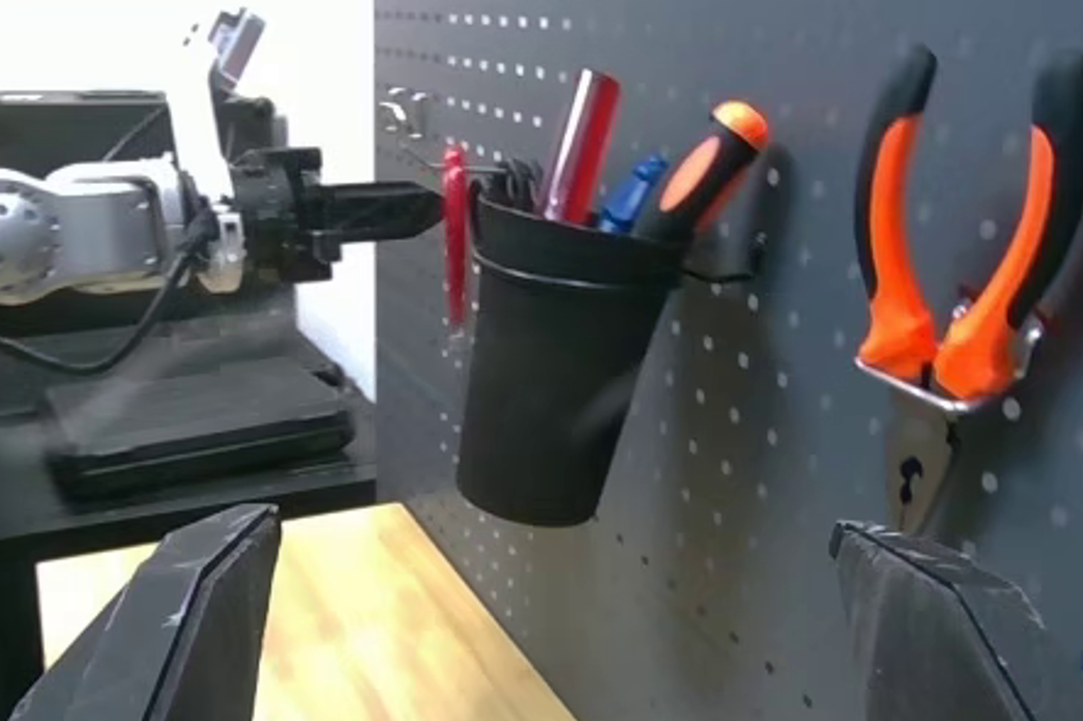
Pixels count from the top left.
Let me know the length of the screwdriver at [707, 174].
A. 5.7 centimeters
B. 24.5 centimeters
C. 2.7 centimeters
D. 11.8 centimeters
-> A
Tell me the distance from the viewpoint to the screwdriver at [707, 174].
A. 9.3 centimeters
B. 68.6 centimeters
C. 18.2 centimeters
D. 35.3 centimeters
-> D
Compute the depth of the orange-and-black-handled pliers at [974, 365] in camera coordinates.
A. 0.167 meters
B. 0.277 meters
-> B
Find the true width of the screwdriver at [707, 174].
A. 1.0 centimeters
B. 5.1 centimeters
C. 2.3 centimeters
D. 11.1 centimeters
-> C
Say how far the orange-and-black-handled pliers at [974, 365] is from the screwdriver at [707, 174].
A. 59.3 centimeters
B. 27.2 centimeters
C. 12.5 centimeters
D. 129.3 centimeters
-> C
